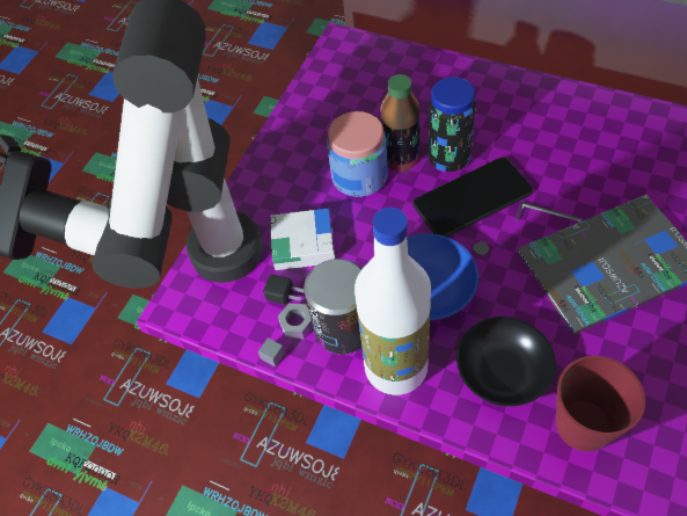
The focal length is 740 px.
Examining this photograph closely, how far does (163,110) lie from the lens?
28.17 inches

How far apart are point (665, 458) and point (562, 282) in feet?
0.771

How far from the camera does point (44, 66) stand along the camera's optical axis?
2.334m

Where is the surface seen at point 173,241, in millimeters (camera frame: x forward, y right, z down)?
(1927, -445, -42)

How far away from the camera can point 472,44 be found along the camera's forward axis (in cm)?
125.5

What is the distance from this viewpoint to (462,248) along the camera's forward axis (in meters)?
0.945

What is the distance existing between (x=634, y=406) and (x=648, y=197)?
33.3 cm

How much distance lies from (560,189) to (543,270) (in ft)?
0.462

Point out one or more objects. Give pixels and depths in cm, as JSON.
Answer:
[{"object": "box", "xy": [301, 239], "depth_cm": 97.4}, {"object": "bottle", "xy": [393, 309], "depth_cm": 71.1}, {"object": "plug", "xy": [279, 290], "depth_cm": 93.8}, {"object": "can", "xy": [334, 305], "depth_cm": 82.2}]

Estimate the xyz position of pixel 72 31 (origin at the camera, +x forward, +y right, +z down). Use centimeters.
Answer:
(241.4, -88.8, -74.0)

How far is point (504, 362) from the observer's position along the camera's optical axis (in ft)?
2.898

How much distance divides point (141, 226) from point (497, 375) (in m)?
0.442

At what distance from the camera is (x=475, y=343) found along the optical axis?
2.920ft

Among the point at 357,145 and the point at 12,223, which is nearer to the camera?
the point at 12,223

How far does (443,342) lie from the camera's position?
90.8 centimetres

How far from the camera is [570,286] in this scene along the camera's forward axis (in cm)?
92.5

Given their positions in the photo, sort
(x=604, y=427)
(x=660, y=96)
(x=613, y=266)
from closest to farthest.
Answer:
1. (x=604, y=427)
2. (x=613, y=266)
3. (x=660, y=96)
